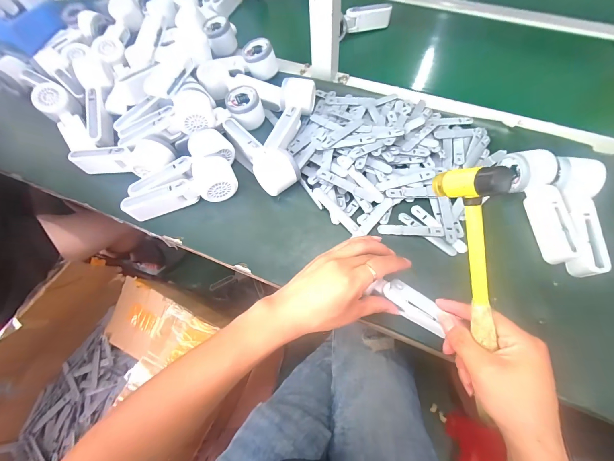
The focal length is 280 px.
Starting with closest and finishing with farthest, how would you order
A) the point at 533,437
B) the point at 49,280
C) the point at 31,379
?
the point at 533,437 → the point at 49,280 → the point at 31,379

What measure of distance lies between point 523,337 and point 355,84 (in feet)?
1.658

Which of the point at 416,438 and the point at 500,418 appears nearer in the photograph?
the point at 500,418

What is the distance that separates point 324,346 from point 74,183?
53.9 cm

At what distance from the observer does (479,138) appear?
482mm

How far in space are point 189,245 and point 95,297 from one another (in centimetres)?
38.1

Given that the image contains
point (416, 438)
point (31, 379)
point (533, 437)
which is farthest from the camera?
point (31, 379)

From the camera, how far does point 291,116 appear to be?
0.474 metres

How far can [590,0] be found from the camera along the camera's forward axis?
74.2 cm

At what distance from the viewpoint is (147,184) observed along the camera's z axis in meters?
0.431

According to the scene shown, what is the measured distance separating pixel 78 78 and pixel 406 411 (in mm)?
775

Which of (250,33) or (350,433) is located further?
(250,33)

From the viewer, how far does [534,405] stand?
0.243m

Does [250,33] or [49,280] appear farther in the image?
[250,33]

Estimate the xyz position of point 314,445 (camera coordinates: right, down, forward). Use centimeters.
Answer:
(1.0, 30.8, 40.5)

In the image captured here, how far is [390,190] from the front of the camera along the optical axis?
0.439 m

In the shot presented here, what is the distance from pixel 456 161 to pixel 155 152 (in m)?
0.497

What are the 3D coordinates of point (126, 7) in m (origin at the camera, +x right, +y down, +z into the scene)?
(-0.400, -0.493, 0.626)

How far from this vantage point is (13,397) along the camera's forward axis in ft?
1.878

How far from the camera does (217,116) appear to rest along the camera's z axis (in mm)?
507

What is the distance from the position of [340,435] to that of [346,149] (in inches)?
17.21

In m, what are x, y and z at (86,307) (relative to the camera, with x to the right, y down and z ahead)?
(-0.490, 0.170, 0.627)

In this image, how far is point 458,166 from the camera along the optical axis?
454mm
